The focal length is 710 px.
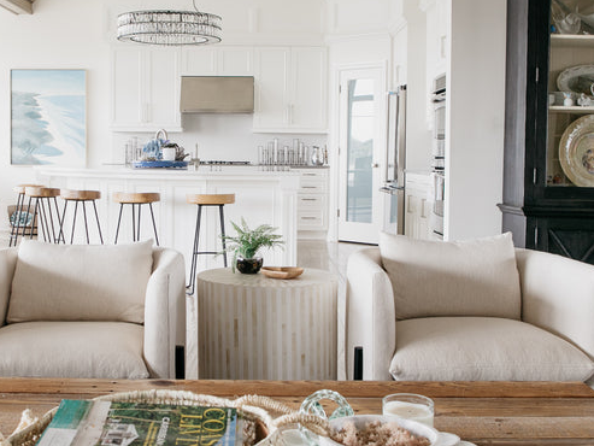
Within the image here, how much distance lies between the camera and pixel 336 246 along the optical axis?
8374 mm

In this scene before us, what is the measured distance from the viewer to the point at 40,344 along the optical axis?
2.32 meters

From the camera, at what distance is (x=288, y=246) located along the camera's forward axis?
595 cm

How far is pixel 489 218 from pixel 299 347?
90.3 inches

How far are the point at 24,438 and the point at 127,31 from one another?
5684 mm

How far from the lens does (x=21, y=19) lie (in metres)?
9.08

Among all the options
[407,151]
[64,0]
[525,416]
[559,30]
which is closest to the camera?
[525,416]

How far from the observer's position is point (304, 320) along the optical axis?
112 inches

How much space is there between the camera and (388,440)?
1206 mm

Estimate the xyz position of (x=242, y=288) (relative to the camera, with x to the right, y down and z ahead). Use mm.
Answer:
(-218, 258, 2812)

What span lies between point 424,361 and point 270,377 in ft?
2.19

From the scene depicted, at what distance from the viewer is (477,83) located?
183 inches

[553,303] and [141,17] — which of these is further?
[141,17]

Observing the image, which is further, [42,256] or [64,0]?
[64,0]

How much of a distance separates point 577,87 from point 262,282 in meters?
2.57

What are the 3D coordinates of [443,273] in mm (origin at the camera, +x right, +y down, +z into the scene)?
(577, 196, 2905)

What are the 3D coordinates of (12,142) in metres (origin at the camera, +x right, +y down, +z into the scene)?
(-3.79, -1.06, 9.15)

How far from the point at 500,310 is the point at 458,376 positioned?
0.56 meters

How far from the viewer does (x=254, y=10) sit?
30.0 ft

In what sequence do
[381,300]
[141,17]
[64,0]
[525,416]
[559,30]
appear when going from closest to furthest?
[525,416] → [381,300] → [559,30] → [141,17] → [64,0]

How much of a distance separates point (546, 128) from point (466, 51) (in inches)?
28.4

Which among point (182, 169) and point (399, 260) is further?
point (182, 169)

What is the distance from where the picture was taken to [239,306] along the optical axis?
2.82 metres
